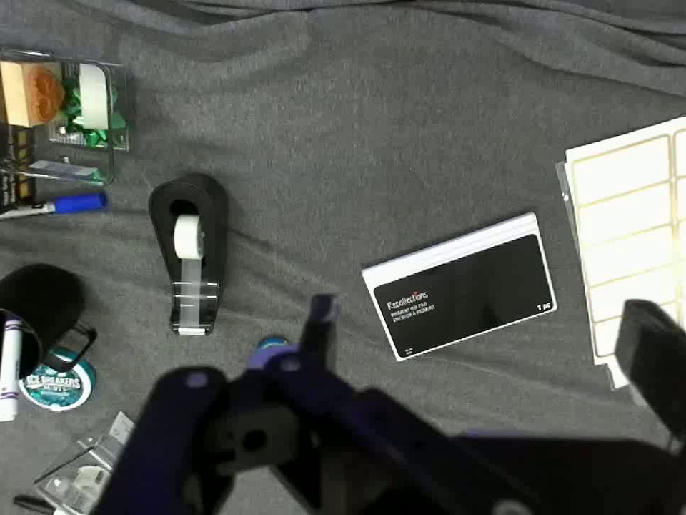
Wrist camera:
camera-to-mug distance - 0.536m
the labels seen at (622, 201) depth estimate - 0.545m
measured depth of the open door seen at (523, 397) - not visible
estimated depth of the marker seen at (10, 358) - 0.514m
